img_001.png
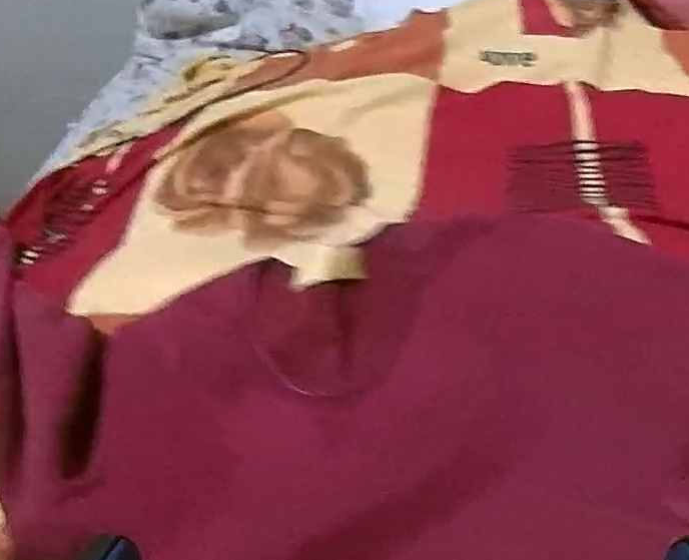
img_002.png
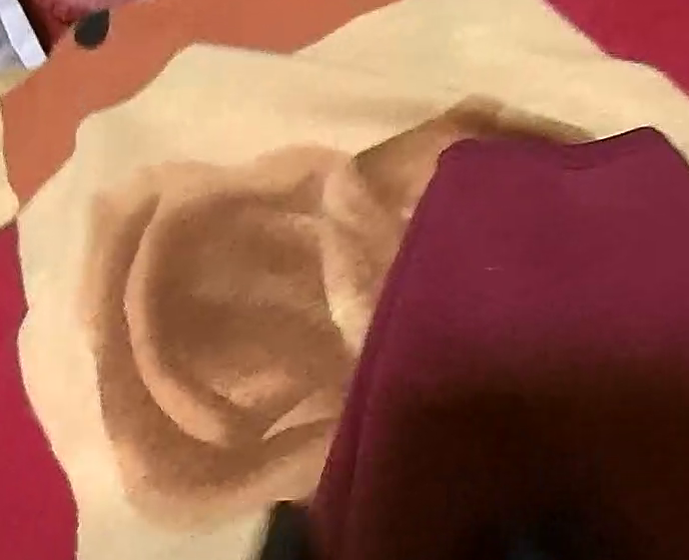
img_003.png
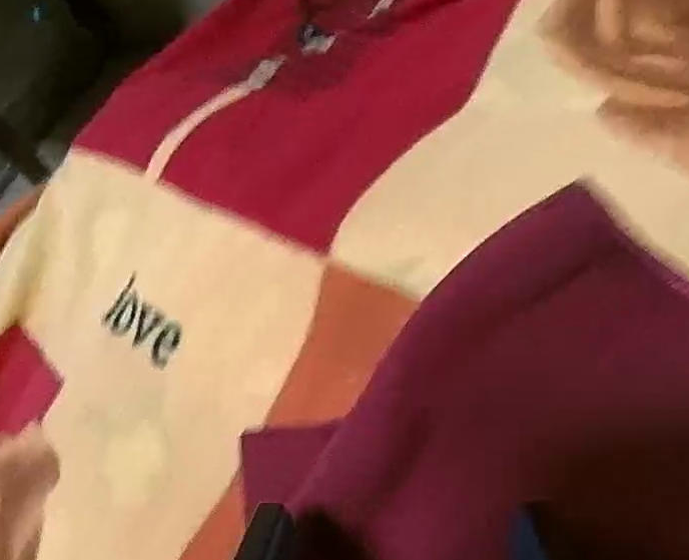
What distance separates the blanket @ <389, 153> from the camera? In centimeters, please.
23 cm
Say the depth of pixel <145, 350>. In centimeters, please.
24 cm
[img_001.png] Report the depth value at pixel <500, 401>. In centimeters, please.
28 cm
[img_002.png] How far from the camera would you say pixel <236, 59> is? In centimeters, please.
23 cm
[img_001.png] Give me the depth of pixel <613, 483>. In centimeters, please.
24 cm
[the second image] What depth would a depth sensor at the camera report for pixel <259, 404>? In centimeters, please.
17 cm
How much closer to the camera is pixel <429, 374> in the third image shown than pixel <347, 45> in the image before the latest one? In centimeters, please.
9 cm
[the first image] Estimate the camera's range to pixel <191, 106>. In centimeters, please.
64 cm
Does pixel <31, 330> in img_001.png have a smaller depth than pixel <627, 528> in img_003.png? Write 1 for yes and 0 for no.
0
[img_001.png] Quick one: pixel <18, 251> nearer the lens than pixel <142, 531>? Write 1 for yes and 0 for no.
0
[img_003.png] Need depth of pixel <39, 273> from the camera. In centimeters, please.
31 cm
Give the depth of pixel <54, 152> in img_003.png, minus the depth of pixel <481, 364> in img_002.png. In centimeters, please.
177 cm
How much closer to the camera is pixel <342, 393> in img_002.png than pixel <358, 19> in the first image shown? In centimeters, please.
73 cm
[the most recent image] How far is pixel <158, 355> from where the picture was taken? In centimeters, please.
23 cm
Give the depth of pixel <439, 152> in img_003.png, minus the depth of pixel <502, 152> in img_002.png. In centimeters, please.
4 cm
